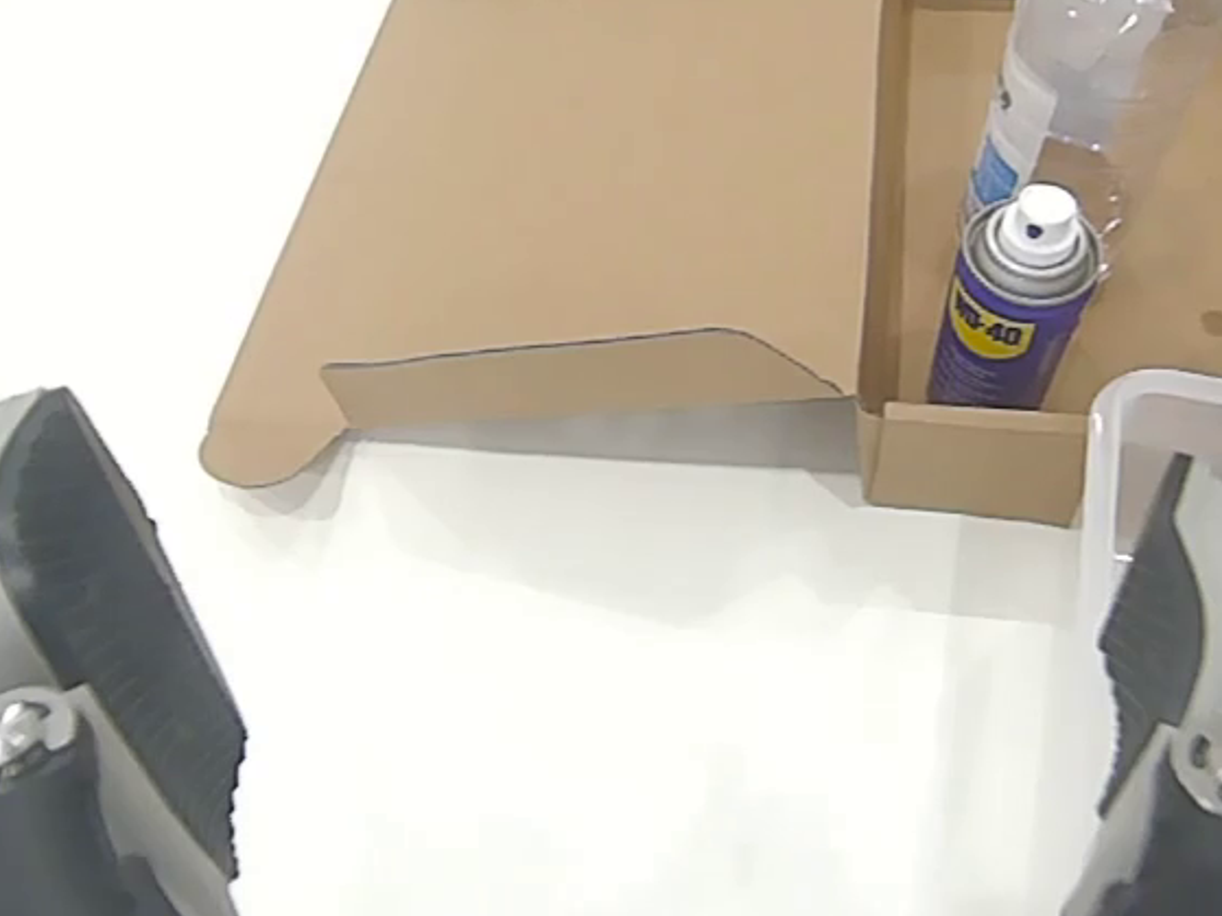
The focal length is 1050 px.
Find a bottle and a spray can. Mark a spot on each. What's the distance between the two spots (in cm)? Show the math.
Bottle: at (1124, 9), depth ≈ 31.0 cm
Spray can: at (1028, 265), depth ≈ 31.5 cm
Gap in the image plane ≈ 8.2 cm
Depth gap = 31.5 - 31.0 = 0.5 cm
Total distance = √(gap in the image plane² + depth gap²) = √(8.2² + 0.5²) = 8.2 cm
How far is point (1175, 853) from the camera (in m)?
0.077
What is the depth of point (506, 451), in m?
0.422
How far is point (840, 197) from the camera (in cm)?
38.8
